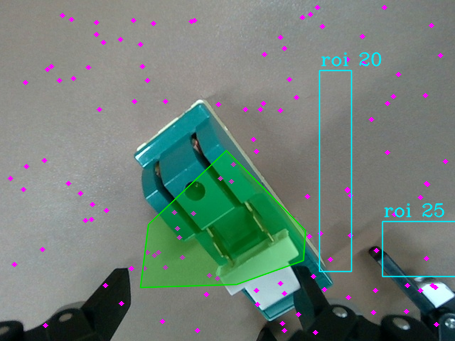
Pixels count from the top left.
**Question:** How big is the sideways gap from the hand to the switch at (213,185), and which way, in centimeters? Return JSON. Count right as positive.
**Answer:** {"right_cm": 0.4}

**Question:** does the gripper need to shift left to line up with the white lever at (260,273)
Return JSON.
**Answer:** {"value": false}

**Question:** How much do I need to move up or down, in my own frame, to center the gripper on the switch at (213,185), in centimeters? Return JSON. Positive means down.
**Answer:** {"down_cm": -5.9}

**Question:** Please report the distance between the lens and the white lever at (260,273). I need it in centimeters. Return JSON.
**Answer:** {"value_cm": 12.8}

